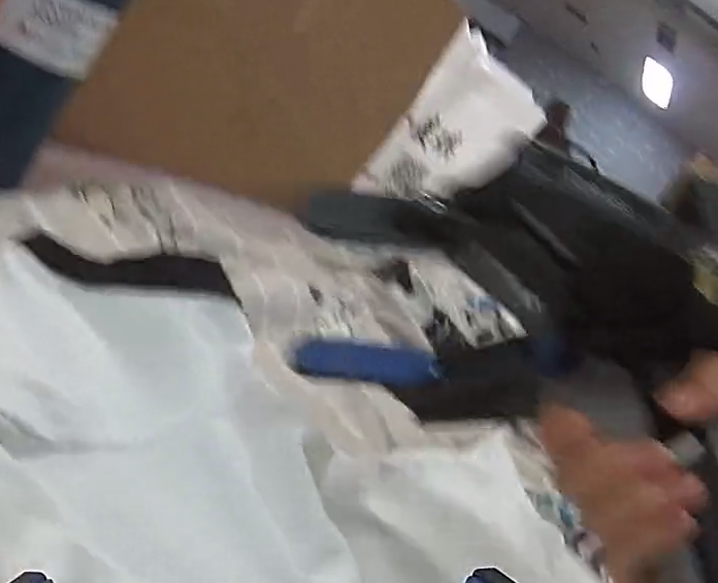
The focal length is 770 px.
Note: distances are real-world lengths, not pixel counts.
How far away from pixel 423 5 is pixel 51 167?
40.9 centimetres

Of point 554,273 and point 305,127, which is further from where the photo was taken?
point 305,127

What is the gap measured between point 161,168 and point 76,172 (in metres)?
0.133

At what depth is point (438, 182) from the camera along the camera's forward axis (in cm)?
96.4

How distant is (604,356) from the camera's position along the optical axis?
26.8 cm

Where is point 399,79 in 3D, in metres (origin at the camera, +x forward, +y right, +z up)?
(0.760, 0.044, 0.213)

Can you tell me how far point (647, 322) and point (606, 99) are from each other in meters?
6.342

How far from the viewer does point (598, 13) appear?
220.18 inches

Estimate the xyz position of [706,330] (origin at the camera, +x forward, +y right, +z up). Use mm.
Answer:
(253, 123, -10)

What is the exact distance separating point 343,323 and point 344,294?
46mm

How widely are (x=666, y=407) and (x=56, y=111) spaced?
13.08 inches

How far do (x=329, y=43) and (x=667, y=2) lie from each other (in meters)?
4.962

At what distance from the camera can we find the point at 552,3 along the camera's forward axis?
19.332 feet

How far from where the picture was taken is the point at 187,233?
49.1 cm

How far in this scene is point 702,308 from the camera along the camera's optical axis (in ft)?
0.815

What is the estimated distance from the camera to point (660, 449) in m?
0.246

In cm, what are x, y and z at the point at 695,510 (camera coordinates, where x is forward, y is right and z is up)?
(23.5, 11.5, -6.9)

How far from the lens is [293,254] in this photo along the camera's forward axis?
24.08 inches

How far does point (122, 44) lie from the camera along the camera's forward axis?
0.505m
